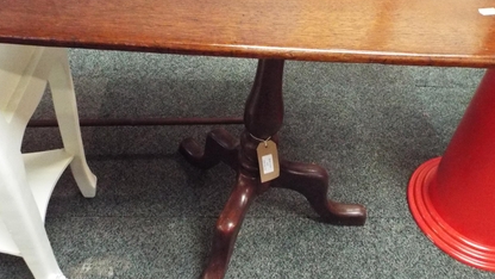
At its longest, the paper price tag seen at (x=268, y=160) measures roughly 0.3 feet.
